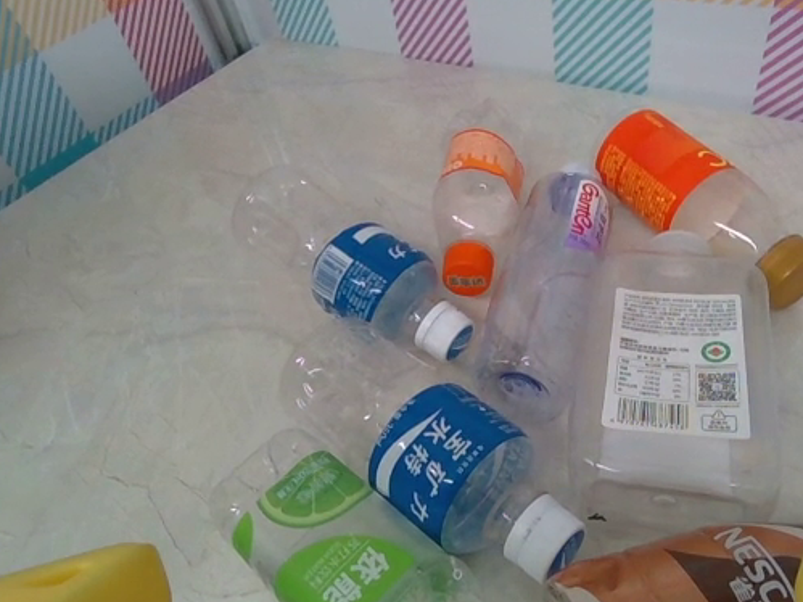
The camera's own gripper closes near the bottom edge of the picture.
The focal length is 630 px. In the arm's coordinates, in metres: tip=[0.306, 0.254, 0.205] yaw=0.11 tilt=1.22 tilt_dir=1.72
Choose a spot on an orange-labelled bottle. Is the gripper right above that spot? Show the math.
Orange-labelled bottle: at (671, 173)
Going straight down, the gripper lands: below the picture
Gap right in the picture ≈ 0.102 m
Gap up in the picture ≈ 0.288 m
Picture right, in the arm's axes = (cos(yaw), sin(yaw)) = (cos(0.11), sin(0.11)) = (0.994, 0.110)
Picture up, in the arm's axes = (-sin(yaw), cos(yaw)) = (-0.110, 0.994)
Move = gap right × picture right + gap up × picture up = 0.102 × (0.994, 0.110) + 0.288 × (-0.110, 0.994) = (0.070, 0.297) m
Goal = tip + move = (0.306, 0.254) + (0.070, 0.297) = (0.376, 0.551) m
Distance to move = √(0.070² + 0.297²) = 0.305 m
Lined up (within 0.02 m)? 0.305 ≥ 0.02, so no
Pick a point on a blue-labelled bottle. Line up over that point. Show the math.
Blue-labelled bottle: at (446, 470)
Going straight down, the gripper lands: below the picture
Gap right in the picture ≈ -0.027 m
Gap up in the picture ≈ 0.098 m
Picture right, in the arm's axes = (cos(yaw), sin(yaw)) = (cos(0.11), sin(0.11)) = (0.994, 0.110)
Picture up, in the arm's axes = (-sin(yaw), cos(yaw)) = (-0.110, 0.994)
Move = gap right × picture right + gap up × picture up = -0.027 × (0.994, 0.110) + 0.098 × (-0.110, 0.994) = (-0.038, 0.094) m
Goal = tip + move = (0.306, 0.254) + (-0.038, 0.094) = (0.268, 0.348) m
Distance to move = √((-0.038)² + 0.094²) = 0.101 m
Already lined up (within 0.02 m)? 0.101 ≥ 0.02, so no
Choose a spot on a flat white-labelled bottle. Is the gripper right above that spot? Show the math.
Flat white-labelled bottle: at (671, 364)
Going straight down, the gripper lands: below the picture
Gap right in the picture ≈ 0.073 m
Gap up in the picture ≈ 0.150 m
Picture right, in the arm's axes = (cos(yaw), sin(yaw)) = (cos(0.11), sin(0.11)) = (0.994, 0.110)
Picture up, in the arm's axes = (-sin(yaw), cos(yaw)) = (-0.110, 0.994)
Move = gap right × picture right + gap up × picture up = 0.073 × (0.994, 0.110) + 0.150 × (-0.110, 0.994) = (0.056, 0.157) m
Goal = tip + move = (0.306, 0.254) + (0.056, 0.157) = (0.362, 0.411) m
Distance to move = √(0.056² + 0.157²) = 0.167 m
Lined up (within 0.02 m)? 0.167 ≥ 0.02, so no
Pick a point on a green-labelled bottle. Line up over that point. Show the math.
Green-labelled bottle: at (341, 583)
Going straight down, the gripper lands: below the picture
Gap right in the picture ≈ -0.067 m
Gap up in the picture ≈ 0.057 m
Picture right, in the arm's axes = (cos(yaw), sin(yaw)) = (cos(0.11), sin(0.11)) = (0.994, 0.110)
Picture up, in the arm's axes = (-sin(yaw), cos(yaw)) = (-0.110, 0.994)
Move = gap right × picture right + gap up × picture up = -0.067 × (0.994, 0.110) + 0.057 × (-0.110, 0.994) = (-0.073, 0.049) m
Goal = tip + move = (0.306, 0.254) + (-0.073, 0.049) = (0.233, 0.303) m
Distance to move = √((-0.073)² + 0.049²) = 0.088 m
Already lined up (within 0.02 m)? 0.088 ≥ 0.02, so no
